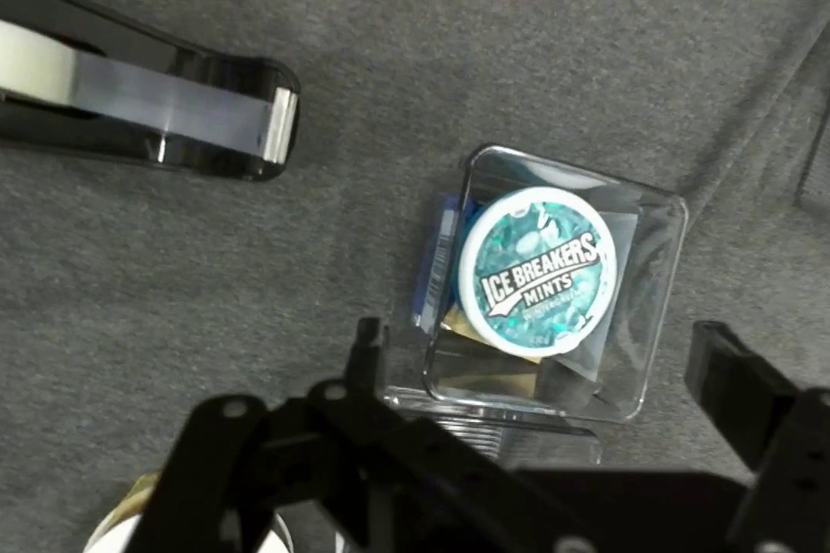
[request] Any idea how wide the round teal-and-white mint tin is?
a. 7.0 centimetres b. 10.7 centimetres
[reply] a. 7.0 centimetres
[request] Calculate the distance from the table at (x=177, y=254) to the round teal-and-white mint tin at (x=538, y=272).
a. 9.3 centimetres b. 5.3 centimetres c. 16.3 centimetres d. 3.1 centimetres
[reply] c. 16.3 centimetres
